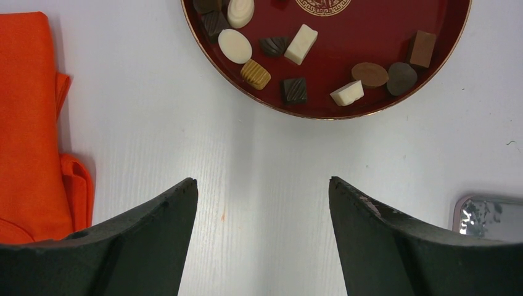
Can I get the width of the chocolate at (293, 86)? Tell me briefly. I'd say 2.5 centimeters.
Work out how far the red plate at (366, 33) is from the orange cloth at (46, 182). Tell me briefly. 36.4 centimeters
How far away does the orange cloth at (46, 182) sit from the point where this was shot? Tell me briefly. Estimated at 25.9 centimeters.
